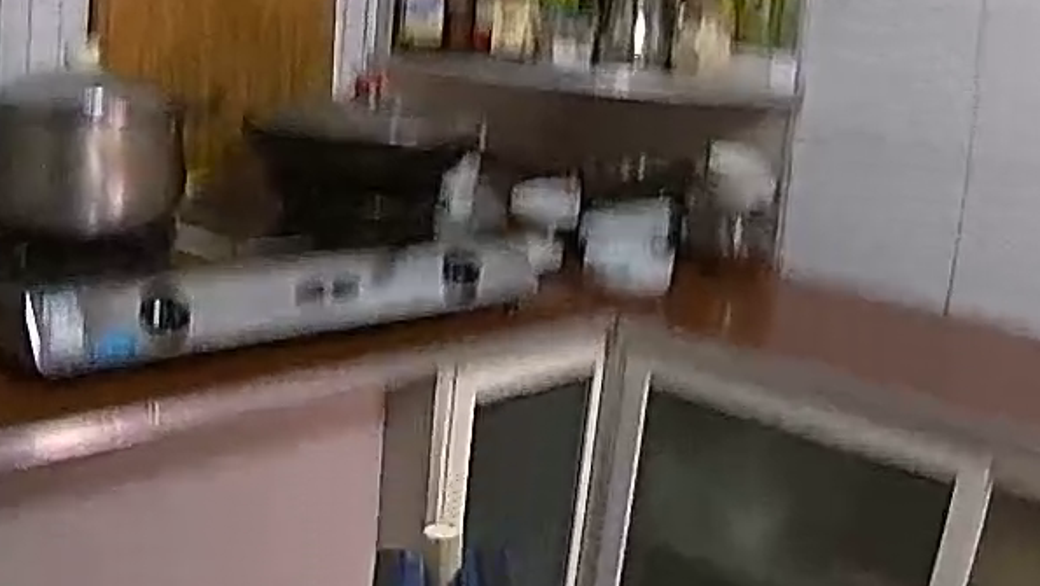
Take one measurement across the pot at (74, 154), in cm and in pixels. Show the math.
Physical size ≈ 17.9 cm
Opposite edges: (76, 70), (76, 240)
Apparent size = 240 − 70 = 170 px
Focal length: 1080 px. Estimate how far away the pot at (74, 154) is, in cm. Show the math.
Depth = focal length × physical size / apparent size = 1080 × 17.9 / 170 = 113.7 cm
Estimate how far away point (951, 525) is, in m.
1.153
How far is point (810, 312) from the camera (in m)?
1.578
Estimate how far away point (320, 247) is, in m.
1.279
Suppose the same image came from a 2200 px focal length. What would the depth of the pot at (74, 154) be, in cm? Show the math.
Depth = focal length × physical size / apparent size = 2200 × 17.9 / 170 = 231.6 cm
